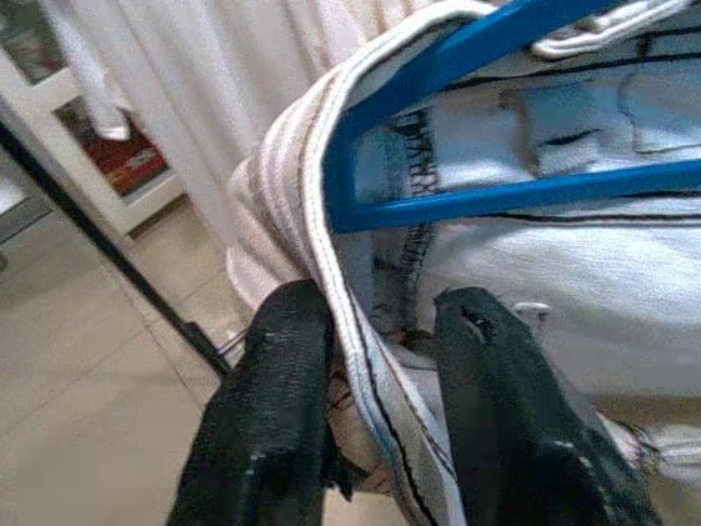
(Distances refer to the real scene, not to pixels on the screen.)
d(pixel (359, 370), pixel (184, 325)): 0.851 metres
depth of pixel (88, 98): 0.726 metres
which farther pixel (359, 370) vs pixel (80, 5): Pixel (80, 5)
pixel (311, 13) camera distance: 0.629 metres
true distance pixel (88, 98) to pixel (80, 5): 0.128 metres
